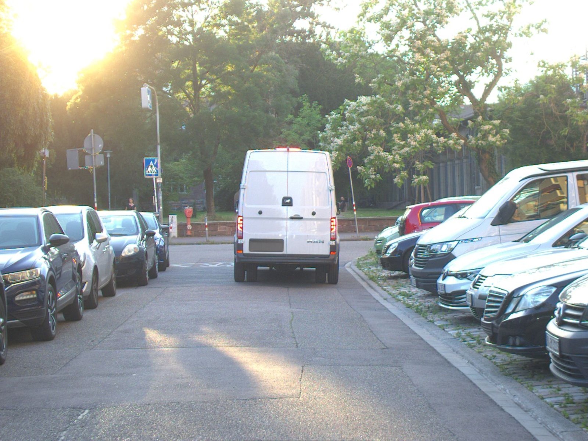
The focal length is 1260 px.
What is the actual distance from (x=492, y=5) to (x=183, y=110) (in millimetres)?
23592

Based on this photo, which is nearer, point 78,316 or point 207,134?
point 78,316

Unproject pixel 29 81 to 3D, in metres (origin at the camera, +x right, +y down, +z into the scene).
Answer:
(-6.83, -3.57, 32.55)

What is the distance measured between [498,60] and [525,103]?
1255cm

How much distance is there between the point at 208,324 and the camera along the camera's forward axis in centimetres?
1584

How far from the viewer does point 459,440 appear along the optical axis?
26.8ft

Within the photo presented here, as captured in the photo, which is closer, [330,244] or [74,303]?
[74,303]

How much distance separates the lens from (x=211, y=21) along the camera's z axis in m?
69.6

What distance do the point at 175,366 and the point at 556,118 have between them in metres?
52.7

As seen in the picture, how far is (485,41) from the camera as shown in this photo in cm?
4854

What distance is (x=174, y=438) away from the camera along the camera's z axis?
814cm

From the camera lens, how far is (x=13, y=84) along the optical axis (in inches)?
1276

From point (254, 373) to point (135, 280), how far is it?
1475 cm

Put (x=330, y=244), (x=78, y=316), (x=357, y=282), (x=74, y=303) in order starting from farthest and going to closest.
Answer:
(x=357, y=282) > (x=330, y=244) > (x=78, y=316) > (x=74, y=303)

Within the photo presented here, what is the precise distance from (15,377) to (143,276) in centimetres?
1313

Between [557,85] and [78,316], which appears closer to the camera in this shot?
[78,316]

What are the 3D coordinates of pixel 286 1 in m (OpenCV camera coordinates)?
(-0.40, -12.41, 71.69)

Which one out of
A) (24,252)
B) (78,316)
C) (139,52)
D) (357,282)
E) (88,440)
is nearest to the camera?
(88,440)

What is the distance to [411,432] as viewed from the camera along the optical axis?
8543 millimetres

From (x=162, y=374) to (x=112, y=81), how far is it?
59.2 metres

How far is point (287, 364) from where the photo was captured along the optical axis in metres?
11.9

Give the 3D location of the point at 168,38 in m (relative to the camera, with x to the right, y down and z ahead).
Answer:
(-6.72, -9.69, 67.52)

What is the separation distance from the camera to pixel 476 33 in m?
48.8
